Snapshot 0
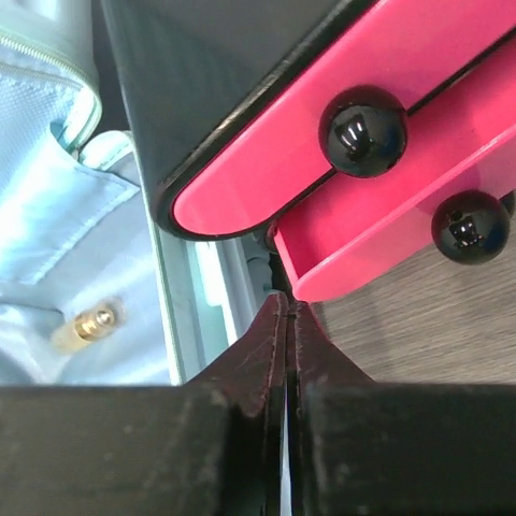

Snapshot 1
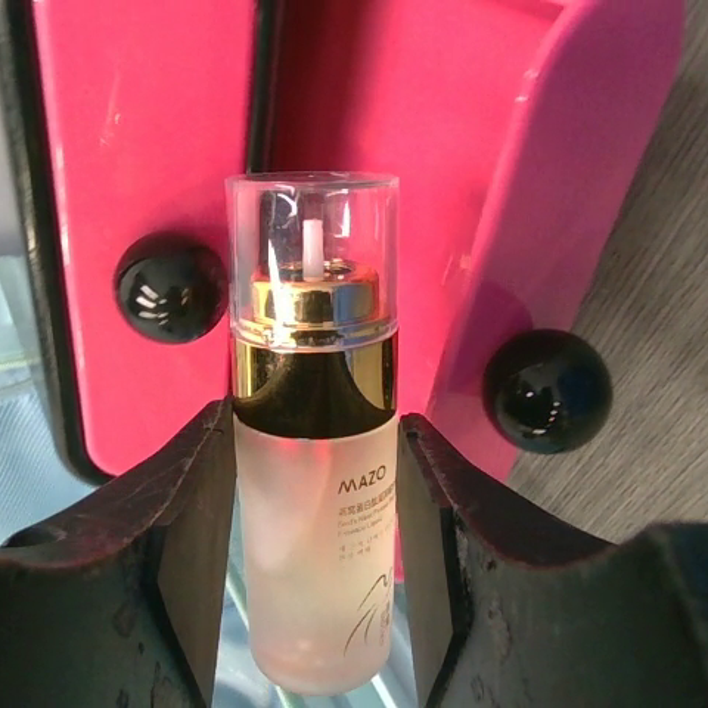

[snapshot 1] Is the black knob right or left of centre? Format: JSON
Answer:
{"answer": "right"}
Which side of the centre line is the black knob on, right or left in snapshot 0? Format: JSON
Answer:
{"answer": "right"}
